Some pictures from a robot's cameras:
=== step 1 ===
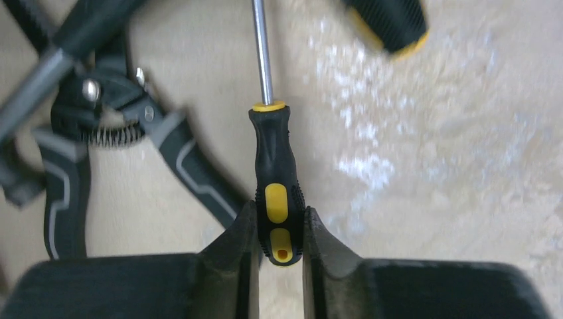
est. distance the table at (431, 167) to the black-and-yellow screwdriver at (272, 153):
3.6 inches
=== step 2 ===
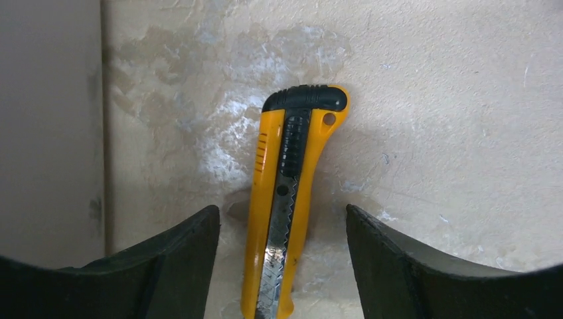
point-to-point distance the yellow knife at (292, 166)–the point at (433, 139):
2.8 inches
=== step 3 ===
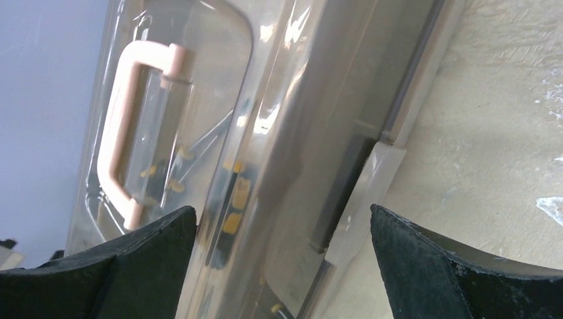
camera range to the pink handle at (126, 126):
7.6 inches
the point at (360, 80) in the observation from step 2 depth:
5.5 inches
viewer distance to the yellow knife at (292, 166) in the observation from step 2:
5.2 inches
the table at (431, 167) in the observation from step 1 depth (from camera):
6.2 inches
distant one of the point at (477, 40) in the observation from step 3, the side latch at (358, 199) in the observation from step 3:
the point at (477, 40) in the observation from step 3
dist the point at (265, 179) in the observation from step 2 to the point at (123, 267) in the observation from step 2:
3.1 inches
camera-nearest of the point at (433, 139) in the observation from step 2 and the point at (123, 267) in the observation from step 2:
the point at (123, 267) in the observation from step 2
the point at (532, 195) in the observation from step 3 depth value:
9.4 inches
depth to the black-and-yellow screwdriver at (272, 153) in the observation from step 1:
5.0 inches
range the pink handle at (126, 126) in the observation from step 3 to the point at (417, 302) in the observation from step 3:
7.6 inches
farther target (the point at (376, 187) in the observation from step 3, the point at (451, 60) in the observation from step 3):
the point at (451, 60) in the observation from step 3
